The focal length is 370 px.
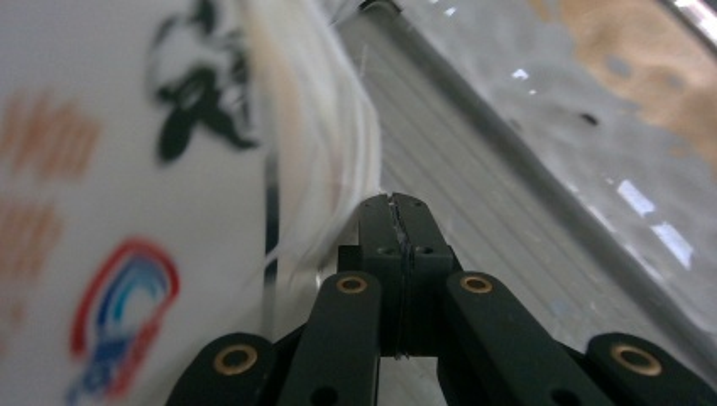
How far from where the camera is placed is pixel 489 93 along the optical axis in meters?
0.146

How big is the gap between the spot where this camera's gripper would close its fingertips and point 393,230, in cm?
2.1

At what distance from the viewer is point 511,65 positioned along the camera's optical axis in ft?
0.421

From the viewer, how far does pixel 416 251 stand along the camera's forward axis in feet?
0.267

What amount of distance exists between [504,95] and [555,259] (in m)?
0.067

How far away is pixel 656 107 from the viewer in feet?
0.318

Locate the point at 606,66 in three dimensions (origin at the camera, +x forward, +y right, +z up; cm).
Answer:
(10.1, 6.9, 3.8)

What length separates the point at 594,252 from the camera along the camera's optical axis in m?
0.144

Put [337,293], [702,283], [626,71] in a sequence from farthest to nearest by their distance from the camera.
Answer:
[702,283] > [626,71] > [337,293]

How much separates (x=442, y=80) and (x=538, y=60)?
0.134ft

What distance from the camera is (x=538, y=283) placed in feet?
0.466

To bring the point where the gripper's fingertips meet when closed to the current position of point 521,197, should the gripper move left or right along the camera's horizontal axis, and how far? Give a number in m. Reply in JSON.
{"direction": "right", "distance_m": 0.057}

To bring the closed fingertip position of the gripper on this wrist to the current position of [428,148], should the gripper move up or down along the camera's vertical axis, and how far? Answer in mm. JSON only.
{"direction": "up", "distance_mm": 31}

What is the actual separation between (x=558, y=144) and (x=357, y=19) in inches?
3.70

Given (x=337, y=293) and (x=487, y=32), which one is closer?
(x=337, y=293)

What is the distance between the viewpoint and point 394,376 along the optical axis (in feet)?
0.421

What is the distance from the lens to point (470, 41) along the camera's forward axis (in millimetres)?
136

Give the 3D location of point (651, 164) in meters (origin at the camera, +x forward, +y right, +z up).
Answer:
(0.110, 0.089, 0.012)

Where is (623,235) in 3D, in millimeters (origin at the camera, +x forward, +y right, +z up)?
(140, 102, -12)

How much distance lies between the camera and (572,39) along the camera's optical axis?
0.103 m

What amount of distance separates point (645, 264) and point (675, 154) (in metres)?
0.059

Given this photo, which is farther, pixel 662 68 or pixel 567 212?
pixel 567 212

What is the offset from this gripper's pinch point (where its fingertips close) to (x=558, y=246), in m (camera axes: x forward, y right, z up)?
(0.032, 0.071, -0.009)

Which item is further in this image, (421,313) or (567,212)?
(567,212)

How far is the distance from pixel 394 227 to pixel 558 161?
0.284 ft

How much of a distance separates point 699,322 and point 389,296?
0.139 metres

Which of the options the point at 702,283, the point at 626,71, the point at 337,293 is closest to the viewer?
the point at 337,293
